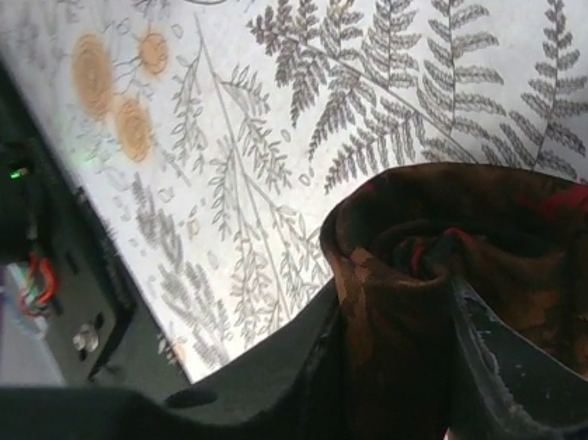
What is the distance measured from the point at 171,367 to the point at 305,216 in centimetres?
12.8

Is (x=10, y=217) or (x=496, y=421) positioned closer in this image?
(x=496, y=421)

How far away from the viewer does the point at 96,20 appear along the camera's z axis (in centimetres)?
29.1

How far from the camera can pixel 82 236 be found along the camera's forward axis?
12.85 inches

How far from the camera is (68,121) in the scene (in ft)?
1.08

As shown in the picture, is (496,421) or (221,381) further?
(221,381)

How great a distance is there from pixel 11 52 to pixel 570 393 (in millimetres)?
369

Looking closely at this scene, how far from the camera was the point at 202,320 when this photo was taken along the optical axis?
0.27 metres

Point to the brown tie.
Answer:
[587, 261]

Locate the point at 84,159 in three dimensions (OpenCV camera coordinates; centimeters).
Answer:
(-10.2, -3.1, 32.4)

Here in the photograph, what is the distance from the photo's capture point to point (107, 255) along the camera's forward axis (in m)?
0.32

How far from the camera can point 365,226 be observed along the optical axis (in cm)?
14.2

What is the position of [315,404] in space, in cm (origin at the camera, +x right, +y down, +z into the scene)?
(0.3, 2.4, 8.1)

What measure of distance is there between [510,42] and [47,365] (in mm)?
357

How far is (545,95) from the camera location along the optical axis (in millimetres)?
138

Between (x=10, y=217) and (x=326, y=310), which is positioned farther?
(x=10, y=217)

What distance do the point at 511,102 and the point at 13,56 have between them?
310 millimetres

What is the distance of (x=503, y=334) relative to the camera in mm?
96
